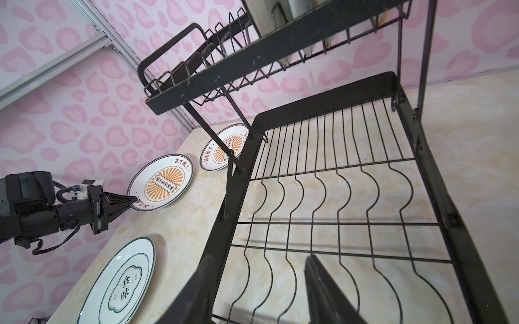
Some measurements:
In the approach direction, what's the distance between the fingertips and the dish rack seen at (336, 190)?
Around 7.1 inches.
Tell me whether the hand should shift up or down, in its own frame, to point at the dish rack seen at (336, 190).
Down.
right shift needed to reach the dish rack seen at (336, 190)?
Yes.
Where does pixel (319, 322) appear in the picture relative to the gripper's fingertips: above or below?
Below.
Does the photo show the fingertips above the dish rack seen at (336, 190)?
No.
